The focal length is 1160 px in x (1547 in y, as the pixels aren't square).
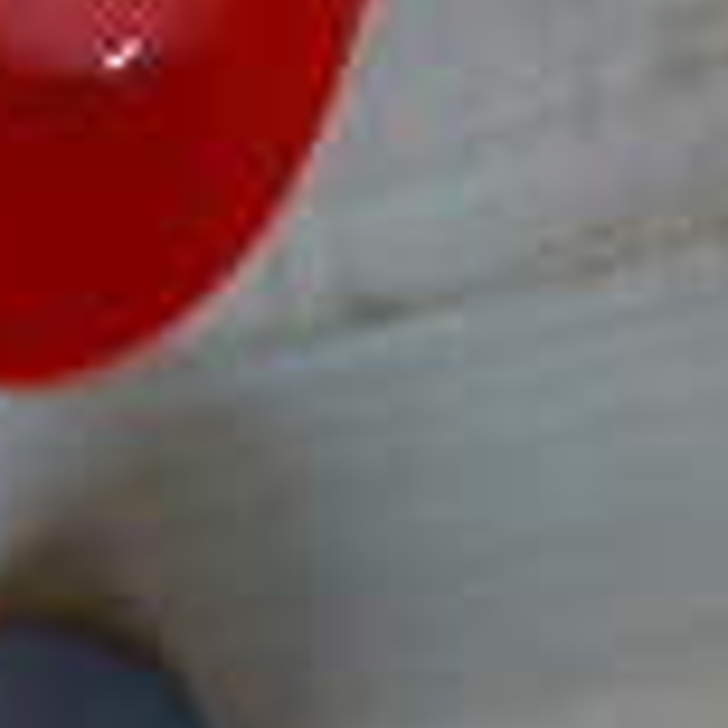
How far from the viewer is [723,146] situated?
201mm

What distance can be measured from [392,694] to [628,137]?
93 millimetres

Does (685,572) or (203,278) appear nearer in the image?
(203,278)

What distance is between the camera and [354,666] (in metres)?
0.229

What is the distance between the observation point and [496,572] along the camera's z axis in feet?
0.736

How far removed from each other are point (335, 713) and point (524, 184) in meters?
0.088

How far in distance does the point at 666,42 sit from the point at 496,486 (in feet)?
0.217

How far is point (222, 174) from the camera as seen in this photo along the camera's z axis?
16.3 centimetres

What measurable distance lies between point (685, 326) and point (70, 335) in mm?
110

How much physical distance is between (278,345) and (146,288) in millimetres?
49

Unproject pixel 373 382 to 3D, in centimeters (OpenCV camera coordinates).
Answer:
(0.2, 0.3, 21.0)

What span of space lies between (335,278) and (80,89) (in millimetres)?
50

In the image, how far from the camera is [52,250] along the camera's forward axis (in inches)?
6.60

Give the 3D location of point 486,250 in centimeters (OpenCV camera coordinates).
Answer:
(2.1, -1.5, 20.3)

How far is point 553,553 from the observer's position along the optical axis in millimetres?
224

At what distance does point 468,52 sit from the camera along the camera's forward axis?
19.2 centimetres

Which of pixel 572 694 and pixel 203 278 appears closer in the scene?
pixel 203 278

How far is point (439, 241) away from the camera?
0.202 m

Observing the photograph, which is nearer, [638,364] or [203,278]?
[203,278]

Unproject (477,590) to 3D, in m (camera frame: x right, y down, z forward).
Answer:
(0.022, 0.033, 0.226)

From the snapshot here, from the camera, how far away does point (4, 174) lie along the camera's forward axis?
17.4 centimetres
